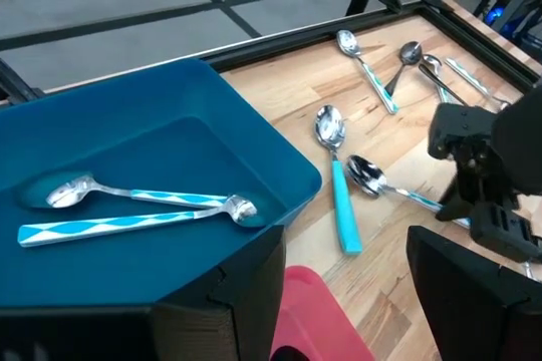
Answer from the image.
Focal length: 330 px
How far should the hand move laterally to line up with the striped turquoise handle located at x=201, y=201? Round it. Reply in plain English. 12 centimetres to the left.
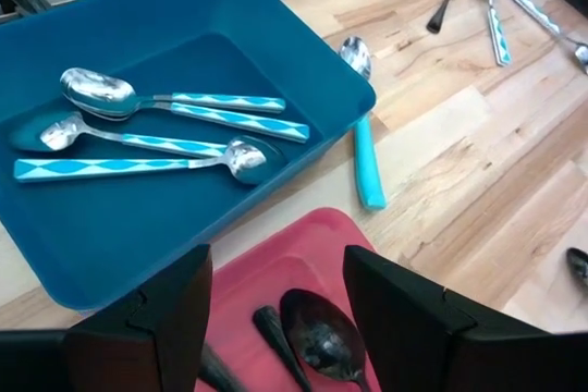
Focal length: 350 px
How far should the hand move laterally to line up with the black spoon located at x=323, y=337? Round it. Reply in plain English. 4 centimetres to the right.
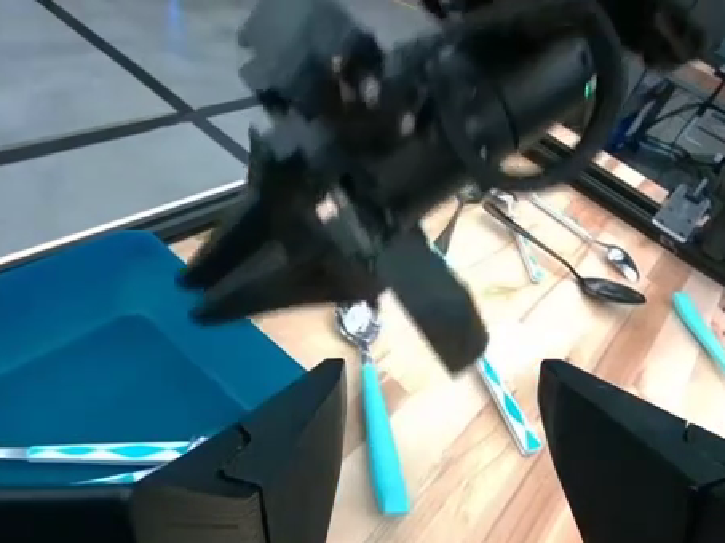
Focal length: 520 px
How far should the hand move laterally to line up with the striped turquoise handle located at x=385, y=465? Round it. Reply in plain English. 2 centimetres to the left.
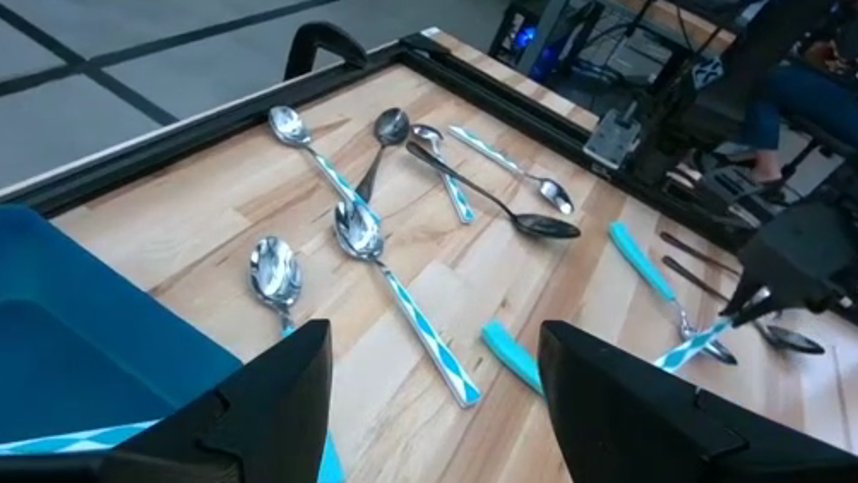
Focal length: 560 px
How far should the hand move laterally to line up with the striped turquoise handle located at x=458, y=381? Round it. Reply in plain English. 4 centimetres to the right.
